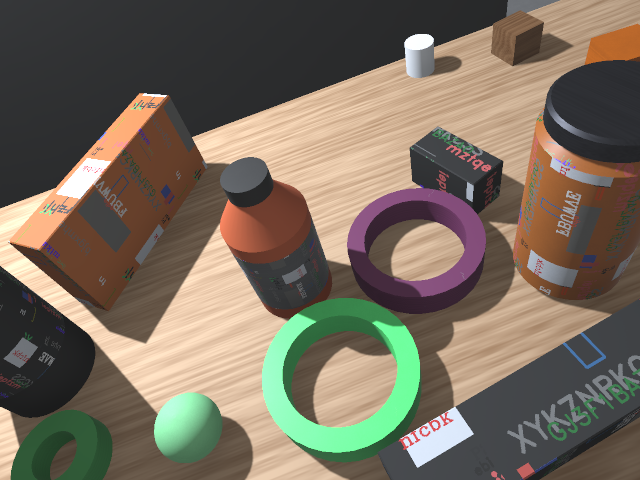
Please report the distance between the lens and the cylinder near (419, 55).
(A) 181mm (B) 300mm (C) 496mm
C
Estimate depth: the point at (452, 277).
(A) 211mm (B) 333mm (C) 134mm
B
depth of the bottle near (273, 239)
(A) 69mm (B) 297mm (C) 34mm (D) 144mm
B
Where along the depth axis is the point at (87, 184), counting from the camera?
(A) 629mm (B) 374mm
B
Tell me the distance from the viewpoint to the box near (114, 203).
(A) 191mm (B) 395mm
B
